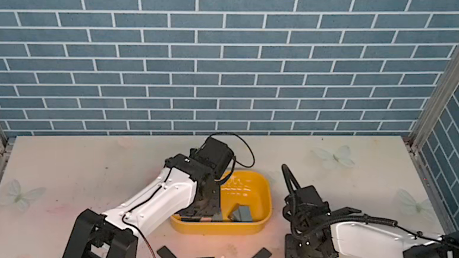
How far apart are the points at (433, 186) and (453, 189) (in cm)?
8.3
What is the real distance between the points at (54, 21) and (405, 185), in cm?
95.9
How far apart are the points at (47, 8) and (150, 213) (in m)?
0.59
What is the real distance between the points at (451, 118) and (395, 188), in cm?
22.9
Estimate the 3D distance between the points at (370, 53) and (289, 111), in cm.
24.7
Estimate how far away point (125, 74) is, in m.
1.10
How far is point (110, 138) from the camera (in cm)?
127.3
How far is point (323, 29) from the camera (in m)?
1.00
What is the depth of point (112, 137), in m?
1.27
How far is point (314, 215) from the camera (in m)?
0.80
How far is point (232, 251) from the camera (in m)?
1.01
